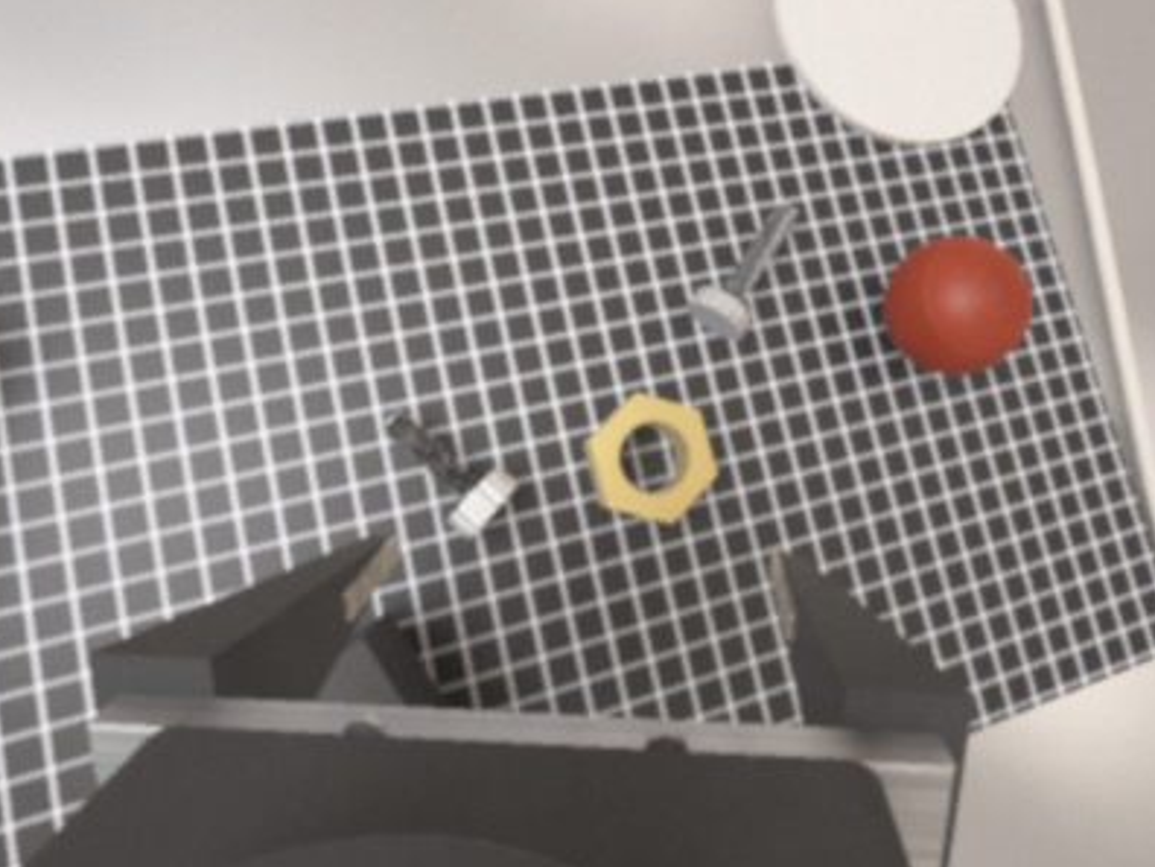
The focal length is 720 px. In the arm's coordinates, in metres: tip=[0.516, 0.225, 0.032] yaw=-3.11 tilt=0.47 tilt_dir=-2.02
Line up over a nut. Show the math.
Nut: at (683, 448)
Where the gripper would land: (558, 532)
Error right in the image ≈ 0.033 m
Error up in the image ≈ 0.025 m
Image right, in the arm's axes = (cos(yaw), sin(yaw)) = (cos(-3.11), sin(-3.11)) = (-1.000, -0.032)
Image up, in the arm's axes = (-sin(yaw), cos(yaw)) = (0.032, -1.000)
Move = error right × image right + error up × image up = 0.033 × (-1.000, -0.032) + 0.025 × (0.032, -1.000) = (-0.032, -0.026) m
Goal = tip + move = (0.516, 0.225) + (-0.032, -0.026) = (0.484, 0.199) m
Distance to move = √((-0.032)² + (-0.026)²) = 0.041 m
Lined up before moving (within 0.02 m)? 0.041 ≥ 0.02, so no
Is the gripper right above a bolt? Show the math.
Bolt: at (438, 462)
Where the gripper would land: (558, 532)
Error right in the image ≈ -0.034 m
Error up in the image ≈ 0.017 m
Image right, in the arm's axes = (cos(yaw), sin(yaw)) = (cos(-3.11), sin(-3.11)) = (-1.000, -0.032)
Image up, in the arm's axes = (-sin(yaw), cos(yaw)) = (0.032, -1.000)
Move = error right × image right + error up × image up = -0.034 × (-1.000, -0.032) + 0.017 × (0.032, -1.000) = (0.035, -0.016) m
Goal = tip + move = (0.516, 0.225) + (0.035, -0.016) = (0.551, 0.209) m
Distance to move = √(0.035² + (-0.016)²) = 0.038 m
Lined up (within 0.02 m)? 0.038 ≥ 0.02, so no
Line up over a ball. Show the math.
Ball: at (958, 305)
Where the gripper would land: (558, 532)
Error right in the image ≈ 0.104 m
Error up in the image ≈ 0.067 m
Image right, in the arm's axes = (cos(yaw), sin(yaw)) = (cos(-3.11), sin(-3.11)) = (-1.000, -0.032)
Image up, in the arm's axes = (-sin(yaw), cos(yaw)) = (0.032, -1.000)
Move = error right × image right + error up × image up = 0.104 × (-1.000, -0.032) + 0.067 × (0.032, -1.000) = (-0.102, -0.070) m
Goal = tip + move = (0.516, 0.225) + (-0.102, -0.070) = (0.414, 0.155) m
Distance to move = √((-0.102)² + (-0.070)²) = 0.124 m
Lined up before moving (within 0.02 m)? 0.124 ≥ 0.02, so no
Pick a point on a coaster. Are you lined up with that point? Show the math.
Coaster: at (896, 21)
Where the gripper would land: (558, 532)
Error right in the image ≈ 0.109 m
Error up in the image ≈ 0.181 m
Image right, in the arm's axes = (cos(yaw), sin(yaw)) = (cos(-3.11), sin(-3.11)) = (-1.000, -0.032)
Image up, in the arm's axes = (-sin(yaw), cos(yaw)) = (0.032, -1.000)
Move = error right × image right + error up × image up = 0.109 × (-1.000, -0.032) + 0.181 × (0.032, -1.000) = (-0.103, -0.184) m
Goal = tip + move = (0.516, 0.225) + (-0.103, -0.184) = (0.413, 0.041) m
Distance to move = √((-0.103)² + (-0.184)²) = 0.211 m
Lined up (within 0.02 m)? 0.211 ≥ 0.02, so no
